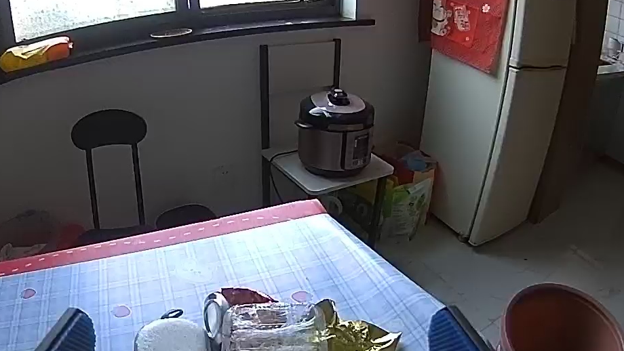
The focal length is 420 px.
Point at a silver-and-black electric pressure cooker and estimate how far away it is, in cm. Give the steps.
Location: (336, 132)
Edge pixels: (330, 176), (338, 87)
Apparent size = √((338 - 330)² + (176 - 87)²) = 89 px
True size ≈ 31.8 cm
Distance from the camera = focal length · true size / apparent size = 420 · 31.8 / 89 = 150.1 cm
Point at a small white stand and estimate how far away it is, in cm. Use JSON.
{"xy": [333, 185], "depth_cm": 144.4}
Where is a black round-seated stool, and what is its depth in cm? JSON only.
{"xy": [108, 132], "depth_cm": 120.9}
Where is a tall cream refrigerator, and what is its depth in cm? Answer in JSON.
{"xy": [500, 88], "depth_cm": 140.1}
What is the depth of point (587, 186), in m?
2.227
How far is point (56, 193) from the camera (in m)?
1.391
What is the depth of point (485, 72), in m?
1.448
